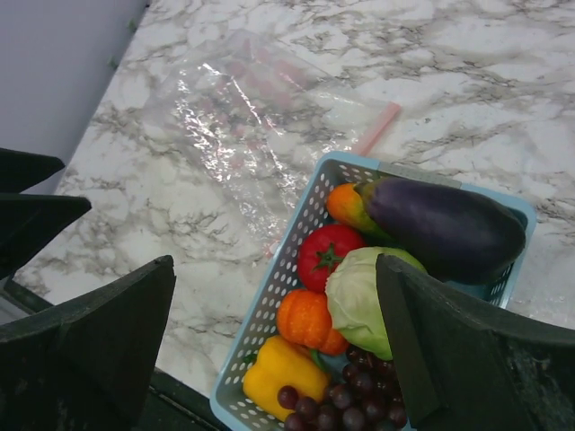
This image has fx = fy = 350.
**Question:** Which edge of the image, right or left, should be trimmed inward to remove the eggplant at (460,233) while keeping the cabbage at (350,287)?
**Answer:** right

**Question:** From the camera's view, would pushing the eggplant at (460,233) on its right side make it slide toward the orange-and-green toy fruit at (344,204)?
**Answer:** yes

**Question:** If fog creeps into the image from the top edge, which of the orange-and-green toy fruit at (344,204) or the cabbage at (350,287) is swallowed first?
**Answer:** the orange-and-green toy fruit

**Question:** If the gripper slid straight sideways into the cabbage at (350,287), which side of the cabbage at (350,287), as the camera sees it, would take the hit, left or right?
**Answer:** left

